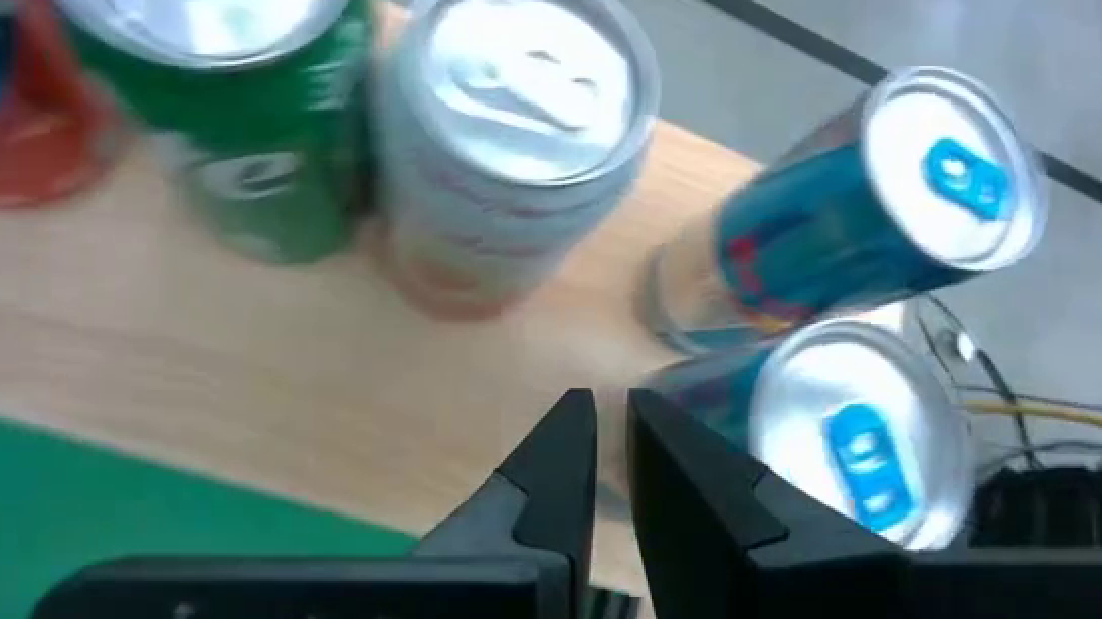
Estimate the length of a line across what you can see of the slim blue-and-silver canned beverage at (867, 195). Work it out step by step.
Physical size: about 12.6 cm
Edges: (652, 262), (1027, 146)
Size in pixels = sqrt((1027 - 652)^2 + (262 - 146)^2) = 393 px
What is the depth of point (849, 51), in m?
1.683
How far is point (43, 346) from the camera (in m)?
0.210
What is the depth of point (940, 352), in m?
1.571
